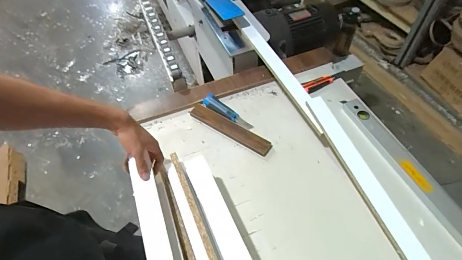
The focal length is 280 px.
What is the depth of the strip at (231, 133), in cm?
79.9
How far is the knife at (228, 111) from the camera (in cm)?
83.1
